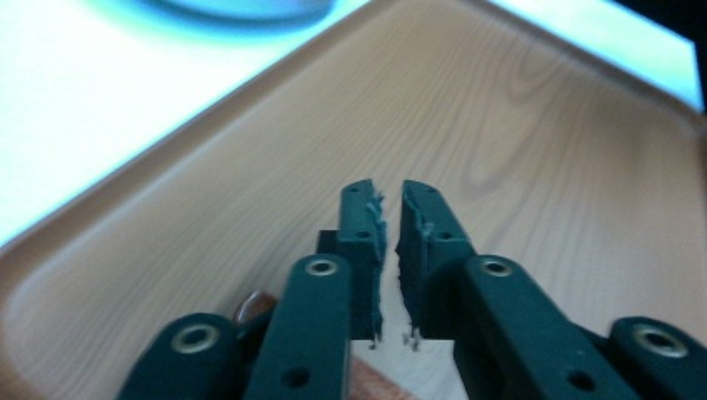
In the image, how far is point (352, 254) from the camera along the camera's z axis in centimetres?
7.9

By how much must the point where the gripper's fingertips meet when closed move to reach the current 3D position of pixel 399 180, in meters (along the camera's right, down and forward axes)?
(0.013, -0.016, 0.067)

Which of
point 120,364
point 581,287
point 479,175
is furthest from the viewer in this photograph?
point 479,175

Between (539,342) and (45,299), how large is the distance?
13.9 centimetres

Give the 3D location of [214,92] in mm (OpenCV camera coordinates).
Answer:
(-72, -56, 188)

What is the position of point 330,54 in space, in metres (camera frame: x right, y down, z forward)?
(-0.013, -0.091, 0.226)

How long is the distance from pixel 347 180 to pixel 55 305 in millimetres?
117

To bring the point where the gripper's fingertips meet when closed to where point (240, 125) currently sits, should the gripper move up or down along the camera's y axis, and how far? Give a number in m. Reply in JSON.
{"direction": "up", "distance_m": 0.043}

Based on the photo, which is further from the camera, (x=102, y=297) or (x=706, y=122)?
(x=706, y=122)

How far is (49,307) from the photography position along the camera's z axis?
0.112 m

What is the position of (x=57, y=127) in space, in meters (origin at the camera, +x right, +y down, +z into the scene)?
(-0.127, -0.031, 0.155)

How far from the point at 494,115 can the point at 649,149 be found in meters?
0.121

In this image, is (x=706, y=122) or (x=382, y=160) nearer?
(x=382, y=160)

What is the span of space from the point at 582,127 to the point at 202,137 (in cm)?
24.3

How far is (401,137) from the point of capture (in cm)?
19.8

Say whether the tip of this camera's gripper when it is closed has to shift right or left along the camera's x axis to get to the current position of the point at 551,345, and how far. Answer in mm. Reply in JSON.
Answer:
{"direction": "right", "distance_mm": 18}

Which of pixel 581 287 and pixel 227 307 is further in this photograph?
pixel 581 287

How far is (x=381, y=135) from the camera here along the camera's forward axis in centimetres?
19.5

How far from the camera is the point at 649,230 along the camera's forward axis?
201mm

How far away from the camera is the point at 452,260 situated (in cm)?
7.7

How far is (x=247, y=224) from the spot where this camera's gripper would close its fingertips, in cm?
6.3

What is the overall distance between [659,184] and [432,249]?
23.7cm

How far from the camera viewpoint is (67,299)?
115mm

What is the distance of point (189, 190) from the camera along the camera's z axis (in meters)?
0.149

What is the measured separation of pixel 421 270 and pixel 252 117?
13.3 centimetres

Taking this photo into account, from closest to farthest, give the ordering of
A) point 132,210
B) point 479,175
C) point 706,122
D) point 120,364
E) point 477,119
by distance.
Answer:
1. point 120,364
2. point 132,210
3. point 479,175
4. point 477,119
5. point 706,122

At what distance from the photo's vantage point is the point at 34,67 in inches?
6.72
